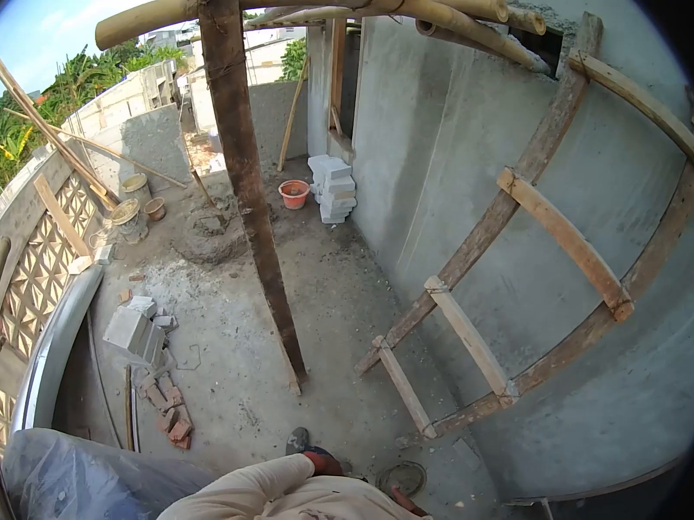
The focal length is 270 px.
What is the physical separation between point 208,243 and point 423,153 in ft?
5.866

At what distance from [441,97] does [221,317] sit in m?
1.899

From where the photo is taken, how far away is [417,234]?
61.01 inches

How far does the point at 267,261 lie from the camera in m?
0.565

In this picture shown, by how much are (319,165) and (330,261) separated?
2.823ft

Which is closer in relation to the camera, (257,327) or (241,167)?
(241,167)

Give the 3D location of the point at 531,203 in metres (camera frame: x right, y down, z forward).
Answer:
(0.493, -0.151, 0.574)

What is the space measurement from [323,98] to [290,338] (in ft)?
7.976

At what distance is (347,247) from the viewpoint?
2264mm

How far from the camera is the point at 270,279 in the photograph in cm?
61.4

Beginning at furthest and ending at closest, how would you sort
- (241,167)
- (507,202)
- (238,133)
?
1. (507,202)
2. (241,167)
3. (238,133)

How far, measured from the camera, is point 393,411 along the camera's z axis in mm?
1401

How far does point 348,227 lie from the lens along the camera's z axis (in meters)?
2.366

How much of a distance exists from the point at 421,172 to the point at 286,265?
1.226 m

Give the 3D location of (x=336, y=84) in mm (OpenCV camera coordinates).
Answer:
(-60, -1622, 2074)

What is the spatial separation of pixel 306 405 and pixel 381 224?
52.94 inches

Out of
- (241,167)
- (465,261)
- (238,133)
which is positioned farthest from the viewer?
(465,261)

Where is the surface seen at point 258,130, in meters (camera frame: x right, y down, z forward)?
(-1.007, -1.543, 2.762)

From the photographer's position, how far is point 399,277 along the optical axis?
188.9 centimetres

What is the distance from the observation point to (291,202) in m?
2.522

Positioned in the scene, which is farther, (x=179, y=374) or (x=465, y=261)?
(x=179, y=374)

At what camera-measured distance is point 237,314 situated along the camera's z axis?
1748mm

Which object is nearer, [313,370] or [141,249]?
[313,370]
